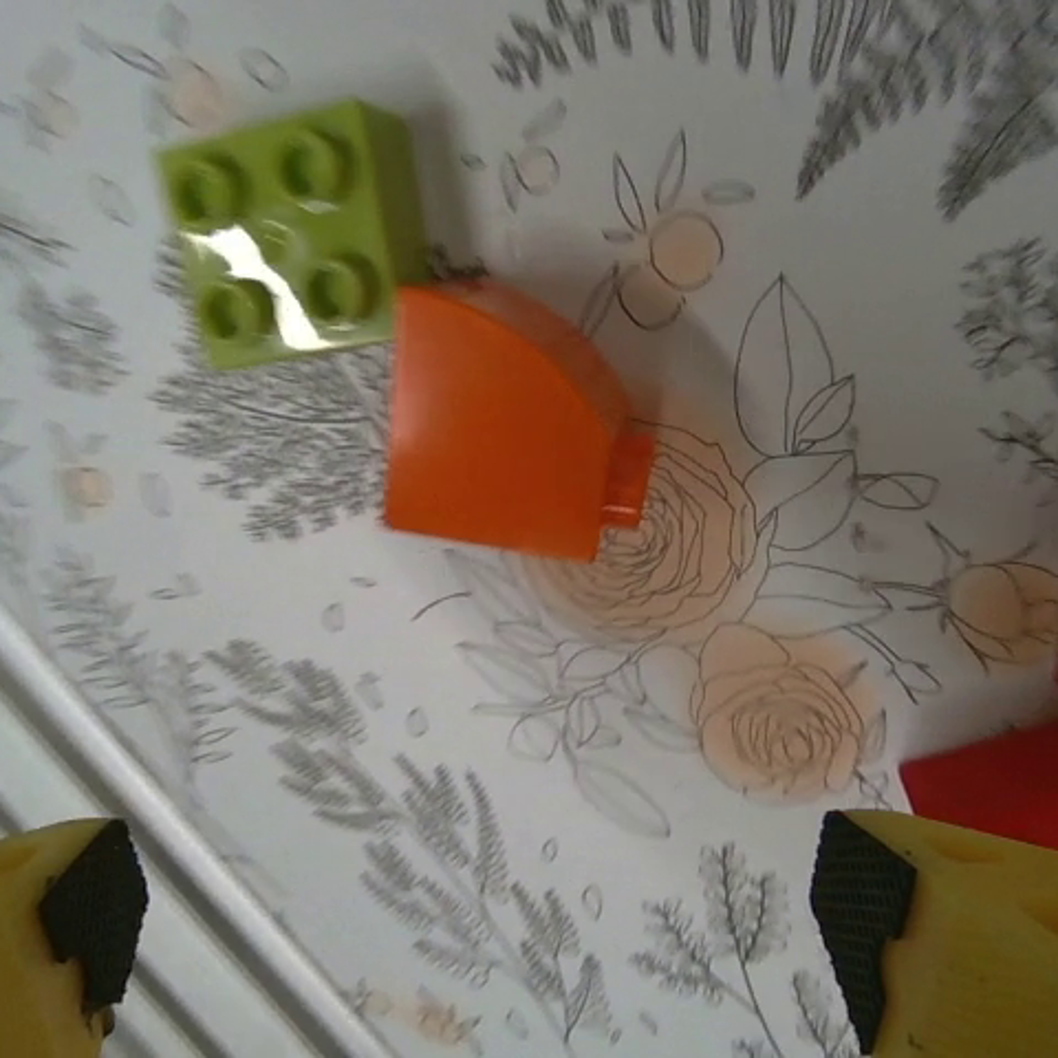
Carrying the green brick @ (292,228) to the orange brick @ (501,426) means a horizontal move to the right in the frame.
The green brick @ (292,228) is the target; the vertical direction the orange brick @ (501,426) needs to travel in the image is up.
